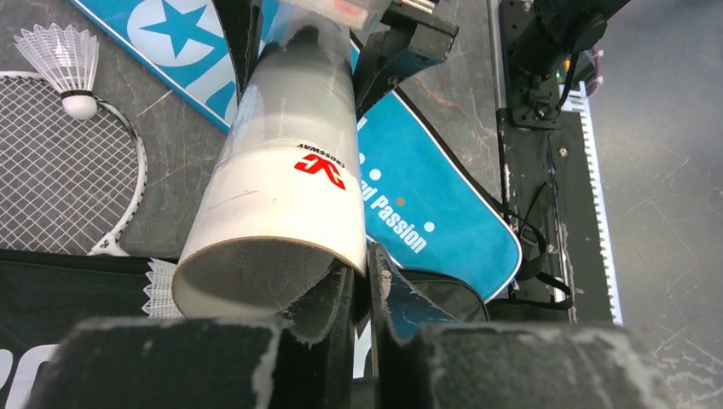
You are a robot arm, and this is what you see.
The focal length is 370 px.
Operator: If the racket were pushed directly toward the centre of the photo, which way would it move in the image, left or right?
1) left 2) right
Robot: 2) right
Operator: Coming at the white shuttlecock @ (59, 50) from the side opposite the gripper: is that from the right or left in the image?
1) left 2) right
Robot: 1) left
Operator: Where, right or left, would the racket be in a top-bottom flipped copy of the picture?
1) left 2) right
Robot: 1) left
